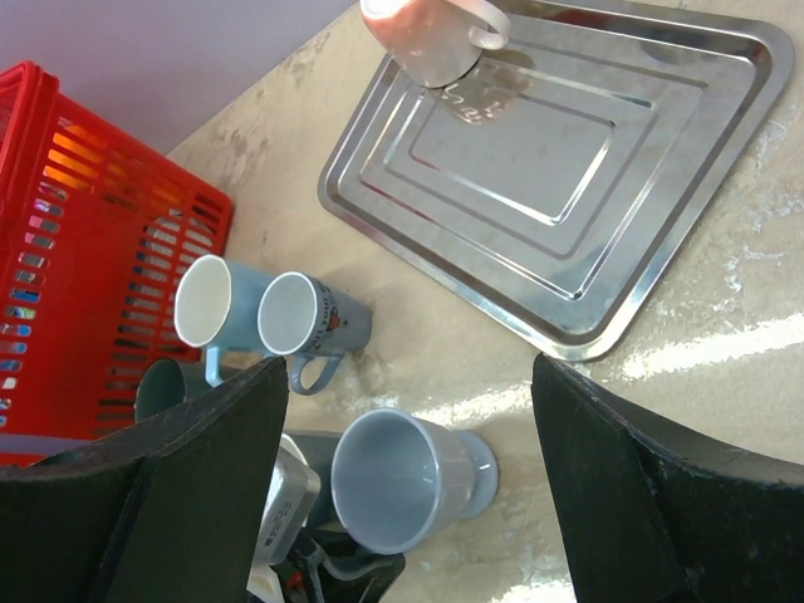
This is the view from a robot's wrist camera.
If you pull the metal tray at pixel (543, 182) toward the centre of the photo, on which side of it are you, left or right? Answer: left
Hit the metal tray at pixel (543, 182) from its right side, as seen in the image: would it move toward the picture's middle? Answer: yes
